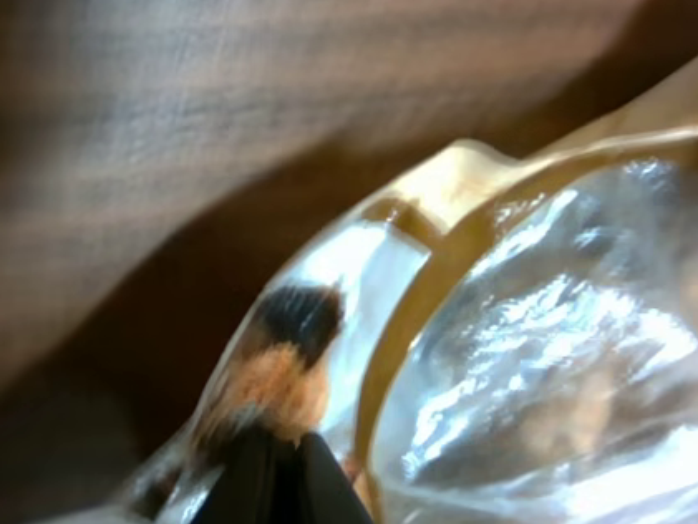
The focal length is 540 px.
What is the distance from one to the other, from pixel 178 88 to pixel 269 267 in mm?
29

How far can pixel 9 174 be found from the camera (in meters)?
0.057

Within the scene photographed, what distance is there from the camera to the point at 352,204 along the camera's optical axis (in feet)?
0.277

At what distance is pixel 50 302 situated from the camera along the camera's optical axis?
0.064 meters

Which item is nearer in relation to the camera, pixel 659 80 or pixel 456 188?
pixel 456 188

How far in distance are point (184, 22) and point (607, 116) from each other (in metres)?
0.086

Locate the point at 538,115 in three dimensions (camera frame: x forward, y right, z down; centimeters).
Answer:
(10.1, 3.3, -2.6)

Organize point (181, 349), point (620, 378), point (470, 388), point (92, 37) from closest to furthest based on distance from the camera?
point (92, 37)
point (181, 349)
point (470, 388)
point (620, 378)

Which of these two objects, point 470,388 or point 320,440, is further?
point 470,388

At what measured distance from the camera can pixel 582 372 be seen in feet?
0.430

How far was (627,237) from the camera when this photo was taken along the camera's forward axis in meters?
0.125

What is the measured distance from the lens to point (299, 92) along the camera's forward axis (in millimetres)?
73

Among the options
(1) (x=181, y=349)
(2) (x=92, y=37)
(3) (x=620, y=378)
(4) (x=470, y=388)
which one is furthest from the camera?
(3) (x=620, y=378)

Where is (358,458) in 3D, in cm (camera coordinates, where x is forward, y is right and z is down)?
(10.3, 0.2, 3.7)

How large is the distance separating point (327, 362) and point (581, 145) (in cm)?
6.5

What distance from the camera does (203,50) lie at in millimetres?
64

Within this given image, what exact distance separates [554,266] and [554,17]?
0.154ft

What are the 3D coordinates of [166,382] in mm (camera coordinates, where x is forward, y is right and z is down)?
(78, -27, 18)

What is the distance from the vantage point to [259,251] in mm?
78

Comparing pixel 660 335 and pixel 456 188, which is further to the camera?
pixel 660 335

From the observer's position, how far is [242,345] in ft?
0.266
